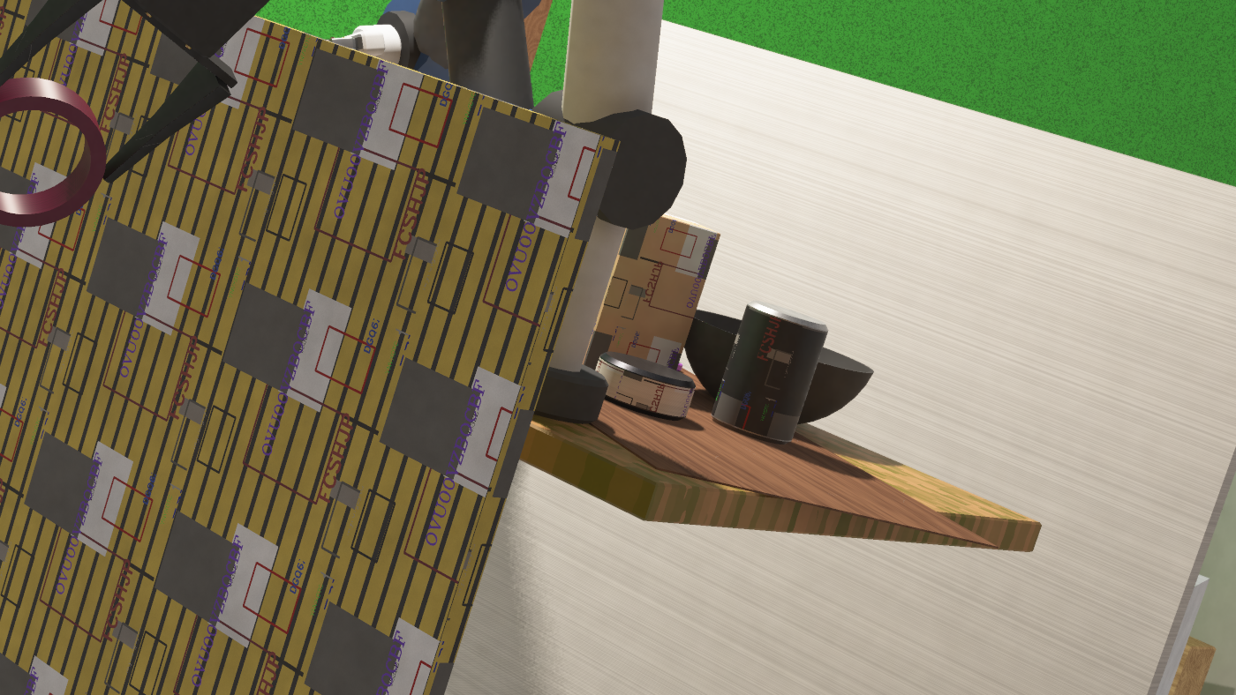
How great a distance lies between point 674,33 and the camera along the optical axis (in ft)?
8.827

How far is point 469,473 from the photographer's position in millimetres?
1404

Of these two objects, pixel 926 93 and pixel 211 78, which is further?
pixel 926 93

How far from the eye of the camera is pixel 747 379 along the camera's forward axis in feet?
6.210

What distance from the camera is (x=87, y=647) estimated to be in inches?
64.02

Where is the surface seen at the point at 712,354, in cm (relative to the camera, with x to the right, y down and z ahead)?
(8.6, 0.6, 201.8)

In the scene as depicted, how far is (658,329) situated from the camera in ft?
6.609

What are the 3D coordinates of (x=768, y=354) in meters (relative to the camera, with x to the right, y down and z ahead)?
(0.128, 0.006, 1.886)

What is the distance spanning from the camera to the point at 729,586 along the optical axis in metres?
2.546

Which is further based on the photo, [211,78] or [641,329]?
[641,329]

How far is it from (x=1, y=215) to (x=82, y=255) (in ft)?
0.929

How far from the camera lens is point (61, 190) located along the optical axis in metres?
1.422

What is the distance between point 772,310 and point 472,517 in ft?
1.828

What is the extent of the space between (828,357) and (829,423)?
1.133ft

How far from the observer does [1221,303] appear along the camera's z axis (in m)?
2.204

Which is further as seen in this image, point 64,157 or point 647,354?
point 647,354

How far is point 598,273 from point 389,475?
0.958 feet
